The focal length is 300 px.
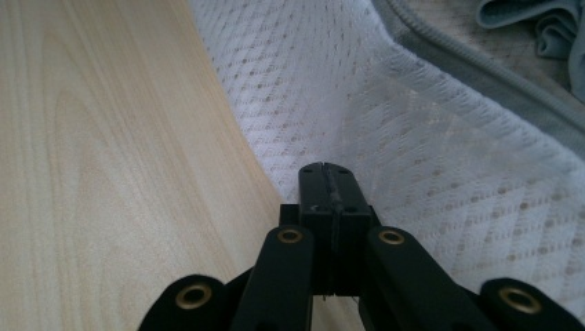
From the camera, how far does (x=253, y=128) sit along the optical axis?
0.13 m

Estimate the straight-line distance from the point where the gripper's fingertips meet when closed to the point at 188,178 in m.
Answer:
0.05

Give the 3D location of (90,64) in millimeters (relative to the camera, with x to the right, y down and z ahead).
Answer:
(-98, -49, 144)

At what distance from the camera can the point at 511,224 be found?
0.09m

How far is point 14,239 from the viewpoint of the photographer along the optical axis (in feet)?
0.36

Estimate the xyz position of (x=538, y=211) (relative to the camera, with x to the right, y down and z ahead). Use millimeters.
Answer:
(75, 14, 91)

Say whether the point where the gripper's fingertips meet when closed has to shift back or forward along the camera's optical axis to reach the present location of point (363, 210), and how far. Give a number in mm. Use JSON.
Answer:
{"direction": "back", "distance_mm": 39}

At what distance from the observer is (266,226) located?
0.11 metres

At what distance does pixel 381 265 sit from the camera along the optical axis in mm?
60

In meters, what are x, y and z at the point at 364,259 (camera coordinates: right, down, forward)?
(0.016, 0.021, 0.068)

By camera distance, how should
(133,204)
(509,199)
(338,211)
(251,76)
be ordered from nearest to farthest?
(338,211) < (509,199) < (133,204) < (251,76)

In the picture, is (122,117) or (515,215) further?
(122,117)

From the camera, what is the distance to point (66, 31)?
0.15m

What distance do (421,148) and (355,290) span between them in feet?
0.18

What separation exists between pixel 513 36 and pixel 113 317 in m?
0.21

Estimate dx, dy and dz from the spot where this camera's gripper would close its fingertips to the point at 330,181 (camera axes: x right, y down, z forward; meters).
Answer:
(0.002, -0.002, -0.024)

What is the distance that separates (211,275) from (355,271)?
0.06 meters

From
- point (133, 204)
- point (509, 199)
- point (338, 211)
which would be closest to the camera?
point (338, 211)

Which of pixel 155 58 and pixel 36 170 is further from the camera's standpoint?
pixel 155 58

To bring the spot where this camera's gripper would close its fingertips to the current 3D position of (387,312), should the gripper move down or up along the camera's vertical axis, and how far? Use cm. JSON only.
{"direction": "down", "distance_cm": 2.3}

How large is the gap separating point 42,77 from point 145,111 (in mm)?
57

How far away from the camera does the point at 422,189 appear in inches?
3.82

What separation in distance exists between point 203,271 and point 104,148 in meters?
0.07

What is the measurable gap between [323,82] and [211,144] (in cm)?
5.5

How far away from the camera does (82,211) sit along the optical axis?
4.49 inches

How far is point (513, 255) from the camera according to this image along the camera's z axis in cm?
8.8
